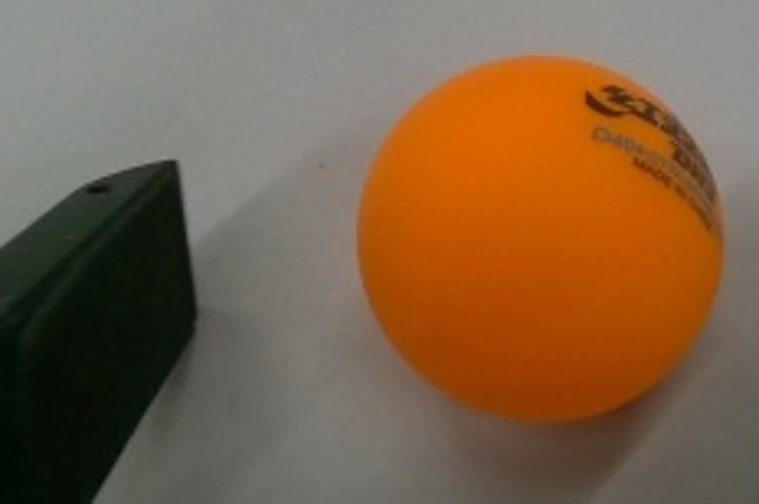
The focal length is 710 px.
(1) the orange ball, width
(in mm)
Solution: ~37 millimeters
